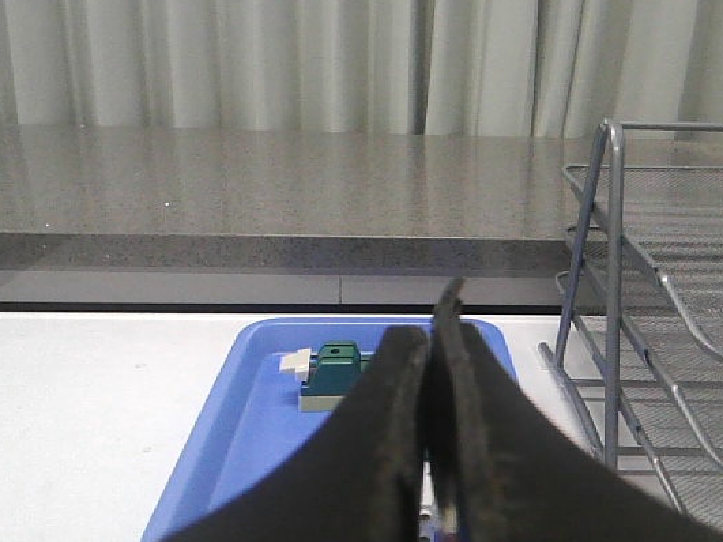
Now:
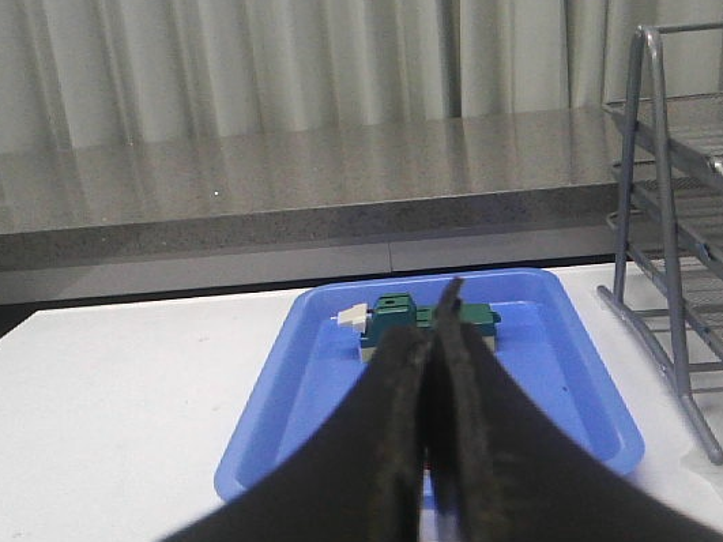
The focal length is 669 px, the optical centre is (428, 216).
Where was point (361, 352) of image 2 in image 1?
[301, 400]
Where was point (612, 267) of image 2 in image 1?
[555, 324]
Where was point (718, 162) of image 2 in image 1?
[664, 277]
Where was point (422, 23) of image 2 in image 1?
[395, 39]
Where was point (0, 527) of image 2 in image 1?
out of view
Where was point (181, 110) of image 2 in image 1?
[138, 96]
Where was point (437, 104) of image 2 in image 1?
[402, 116]
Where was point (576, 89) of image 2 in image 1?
[540, 119]
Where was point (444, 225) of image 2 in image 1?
[397, 263]
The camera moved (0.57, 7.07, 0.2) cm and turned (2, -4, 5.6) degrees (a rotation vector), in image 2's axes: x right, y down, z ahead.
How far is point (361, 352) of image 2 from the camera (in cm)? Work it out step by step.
Same point in image 1: (301, 400)
Lens distortion: small
Corrected for the turn = (301, 400) rotated by (-2, 4, -5.6) degrees = (367, 433)
Parallax in y = 433 − 352 = 81 px
Pixels from centre = 433 − 216 = 217 px
Depth = (focal length × move down − pixels from centre × move ahead) ÷ parallax = (669 × 7.07 − 217 × 0.2) ÷ 81 = (4729.83 − 43.4) ÷ 81 = 4686.43 ÷ 81 = 57.9 cm
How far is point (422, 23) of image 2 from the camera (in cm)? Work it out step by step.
Same point in image 1: (395, 39)
Lens distortion: small
Corrected for the turn = (395, 39) rotated by (-2, 4, -5.6) degrees = (426, 66)
Parallax in y = 66 − 23 = 43 px
Pixels from centre = 66 − 216 = -150 px
Depth = (focal length × move down − pixels from centre × move ahead) ÷ parallax = (669 × 7.07 − (-150) × 0.2) ÷ 43 = (4729.83 − (-30)) ÷ 43 = 4759.83 ÷ 43 = 110.7 cm
